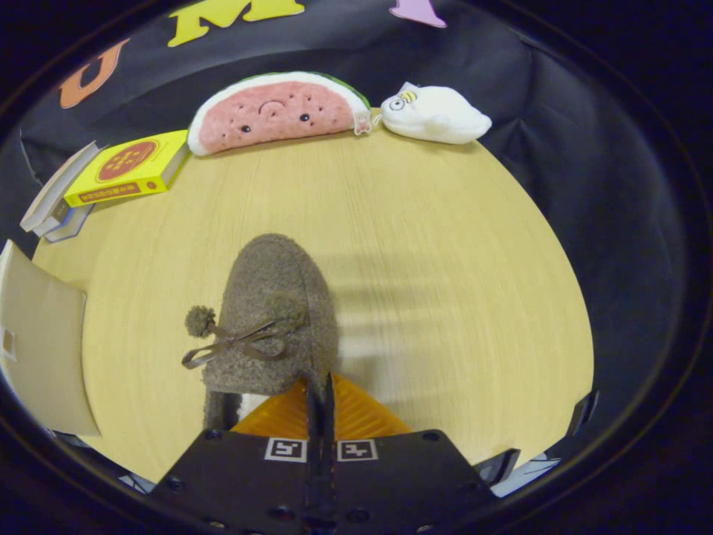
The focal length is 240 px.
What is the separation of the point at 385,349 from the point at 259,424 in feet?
0.44

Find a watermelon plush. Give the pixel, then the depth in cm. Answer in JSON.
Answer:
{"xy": [275, 112], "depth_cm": 26.9}

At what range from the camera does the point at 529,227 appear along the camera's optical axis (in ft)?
0.95

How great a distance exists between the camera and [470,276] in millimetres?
239

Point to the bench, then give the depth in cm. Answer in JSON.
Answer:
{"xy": [457, 282], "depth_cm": 23.4}

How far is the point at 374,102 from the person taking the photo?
523 mm

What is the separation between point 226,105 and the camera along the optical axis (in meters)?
0.24

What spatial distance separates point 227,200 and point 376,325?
0.25m

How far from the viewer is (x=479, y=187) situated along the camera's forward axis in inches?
12.54

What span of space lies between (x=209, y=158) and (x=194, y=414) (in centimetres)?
43.2

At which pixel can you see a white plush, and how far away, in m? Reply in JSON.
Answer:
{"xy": [436, 114], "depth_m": 0.287}

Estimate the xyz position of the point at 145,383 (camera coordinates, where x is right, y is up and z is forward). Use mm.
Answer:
(-198, -129, 132)

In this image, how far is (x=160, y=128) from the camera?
385mm

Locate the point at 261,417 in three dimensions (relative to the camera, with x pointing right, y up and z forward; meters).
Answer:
(-0.040, -0.077, 0.080)

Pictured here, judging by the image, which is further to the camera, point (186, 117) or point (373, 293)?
point (186, 117)

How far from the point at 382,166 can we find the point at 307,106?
16.0cm

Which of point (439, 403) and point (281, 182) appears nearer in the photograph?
point (439, 403)

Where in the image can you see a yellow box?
(131, 166)

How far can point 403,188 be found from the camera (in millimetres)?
297

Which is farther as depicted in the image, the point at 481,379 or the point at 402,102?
the point at 402,102

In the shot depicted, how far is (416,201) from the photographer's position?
0.940ft
